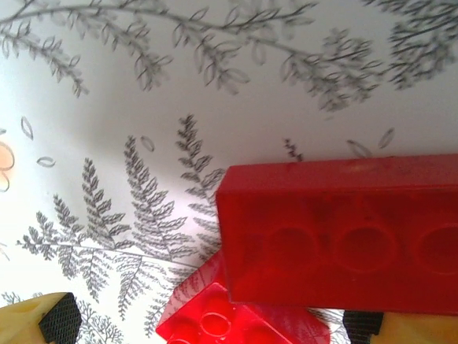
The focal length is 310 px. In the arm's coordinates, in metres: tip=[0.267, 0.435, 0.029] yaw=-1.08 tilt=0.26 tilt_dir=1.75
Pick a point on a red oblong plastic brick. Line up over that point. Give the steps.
Red oblong plastic brick: pixel (340, 237)
Where the gripper would land: (212, 305)
Error right in the picture ~ 0.032 m
Error up in the picture ~ 0.032 m
Picture right, in the arm's axes = (cos(yaw), sin(yaw)) = (cos(-1.08), sin(-1.08)) = (0.471, -0.882)
Picture up, in the arm's axes = (-sin(yaw), cos(yaw)) = (0.882, 0.471)
Move = error right * picture right + error up * picture up = 0.032 * (0.471, -0.882) + 0.032 * (0.882, 0.471) = (0.043, -0.013) m
Goal = tip + move = (0.267, 0.435) + (0.043, -0.013) = (0.310, 0.422) m
Length of the move = sqrt(0.043**2 + (-0.013)**2) = 0.045 m
Lined up before the move (within 0.02 m)? 0.045 >= 0.02, so no
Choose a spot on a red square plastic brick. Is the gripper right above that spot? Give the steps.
Red square plastic brick: pixel (245, 331)
Where the gripper would land: (212, 305)
Error right in the picture ~ 0.011 m
Error up in the picture ~ -0.003 m
Picture right, in the arm's axes = (cos(yaw), sin(yaw)) = (cos(-1.08), sin(-1.08)) = (0.471, -0.882)
Picture up, in the arm's axes = (-sin(yaw), cos(yaw)) = (0.882, 0.471)
Move = error right * picture right + error up * picture up = 0.011 * (0.471, -0.882) + (-0.003) * (0.882, 0.471) = (0.003, -0.011) m
Goal = tip + move = (0.267, 0.435) + (0.003, -0.011) = (0.270, 0.424) m
Length of the move = sqrt(0.003**2 + (-0.011)**2) = 0.011 m
Lined up (within 0.02 m)? 0.011 < 0.02, so yes
